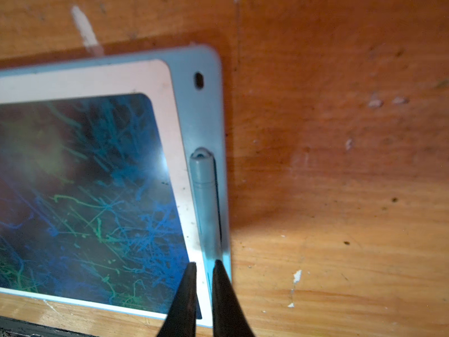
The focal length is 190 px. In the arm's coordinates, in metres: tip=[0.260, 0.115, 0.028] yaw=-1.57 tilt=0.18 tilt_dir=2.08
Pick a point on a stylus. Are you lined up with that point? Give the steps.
Stylus: at (204, 198)
Going straight down, the gripper lands at: (210, 256)
Error right in the picture ≈ -0.003 m
Error up in the picture ≈ 0.038 m
Picture right, in the arm's axes = (cos(yaw), sin(yaw)) = (cos(-1.57), sin(-1.57)) = (0.001, -1.000)
Picture up, in the arm's axes = (-sin(yaw), cos(yaw)) = (1.000, 0.001)
Move = error right × picture right + error up × picture up = -0.003 × (0.001, -1.000) + 0.038 × (1.000, 0.001) = (0.038, 0.003) m
New position = tip + move = (0.260, 0.115) + (0.038, 0.003) = (0.298, 0.118) m
Distance to move = √(0.038² + 0.003²) = 0.038 m
Lined up (within 0.02 m)? 0.038 ≥ 0.02, so no
